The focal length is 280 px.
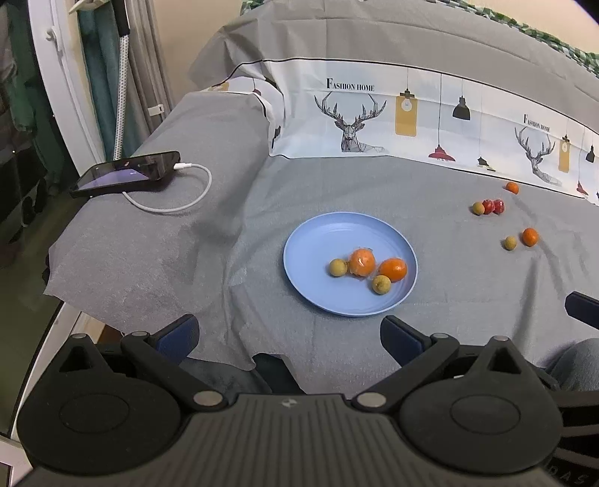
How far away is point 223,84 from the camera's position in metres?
0.642

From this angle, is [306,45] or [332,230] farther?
[306,45]

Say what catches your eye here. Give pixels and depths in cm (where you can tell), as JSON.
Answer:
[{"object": "small orange", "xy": [512, 187], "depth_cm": 51.9}, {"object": "black phone", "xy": [127, 173], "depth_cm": 30.6}, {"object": "white cable", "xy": [175, 209]}, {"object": "blue plate", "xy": [322, 240], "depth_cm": 44.4}, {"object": "printed deer panel", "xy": [353, 127], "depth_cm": 68.4}]

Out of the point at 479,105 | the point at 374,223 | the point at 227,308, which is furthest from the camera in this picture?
the point at 479,105

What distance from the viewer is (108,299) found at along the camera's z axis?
0.216m

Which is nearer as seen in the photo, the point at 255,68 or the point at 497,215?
the point at 497,215

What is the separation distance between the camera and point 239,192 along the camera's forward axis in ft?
1.411

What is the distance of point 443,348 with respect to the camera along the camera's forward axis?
8.2 centimetres

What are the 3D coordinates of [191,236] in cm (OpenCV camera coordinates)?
(-11.5, -1.5, 30.2)

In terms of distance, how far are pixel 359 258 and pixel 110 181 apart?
13.84 inches

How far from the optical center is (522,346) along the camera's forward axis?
284 mm

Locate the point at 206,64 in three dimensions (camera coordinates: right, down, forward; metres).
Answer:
(-0.252, -0.545, 0.662)

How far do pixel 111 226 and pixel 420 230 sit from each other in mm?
476

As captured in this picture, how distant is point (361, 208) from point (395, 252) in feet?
0.421

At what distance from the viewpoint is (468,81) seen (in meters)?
0.550

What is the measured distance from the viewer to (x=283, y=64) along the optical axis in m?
0.615

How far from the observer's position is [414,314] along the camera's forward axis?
0.351m

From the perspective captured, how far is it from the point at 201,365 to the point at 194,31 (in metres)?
1.055
